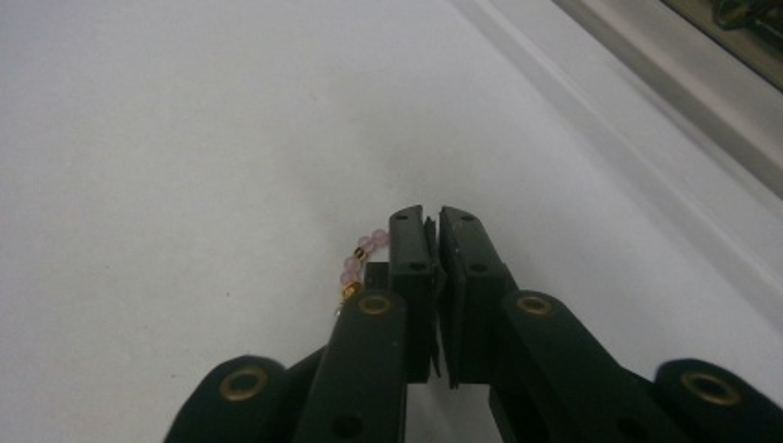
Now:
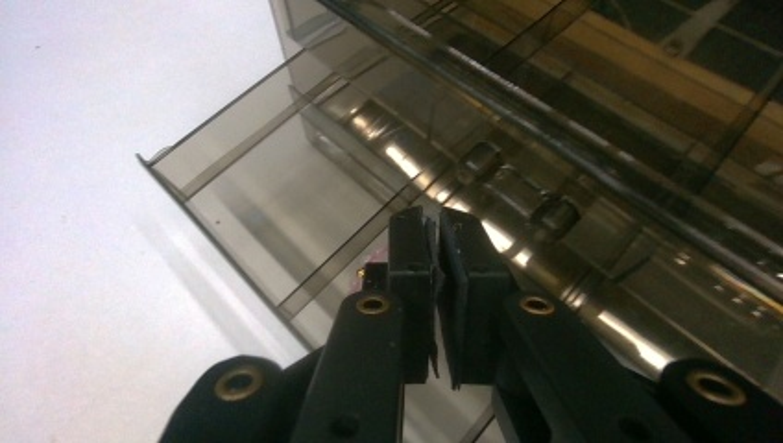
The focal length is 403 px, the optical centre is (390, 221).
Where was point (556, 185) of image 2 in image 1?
moved
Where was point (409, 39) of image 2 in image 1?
out of view
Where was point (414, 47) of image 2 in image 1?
out of view
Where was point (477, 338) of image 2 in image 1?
on the gripper
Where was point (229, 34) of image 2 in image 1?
out of view
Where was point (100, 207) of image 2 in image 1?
out of view
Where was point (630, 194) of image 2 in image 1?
moved
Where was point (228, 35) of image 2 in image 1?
out of view
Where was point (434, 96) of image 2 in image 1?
out of view
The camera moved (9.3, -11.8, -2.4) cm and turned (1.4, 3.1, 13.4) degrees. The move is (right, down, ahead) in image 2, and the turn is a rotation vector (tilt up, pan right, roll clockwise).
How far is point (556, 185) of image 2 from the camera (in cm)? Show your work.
Match in image 1: it moved, so can't triangulate
Depth by eye ≈ 10.7 cm
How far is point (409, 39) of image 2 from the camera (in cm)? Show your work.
Match in image 1: out of view, so can't triangulate
Depth by eye ≈ 11.9 cm
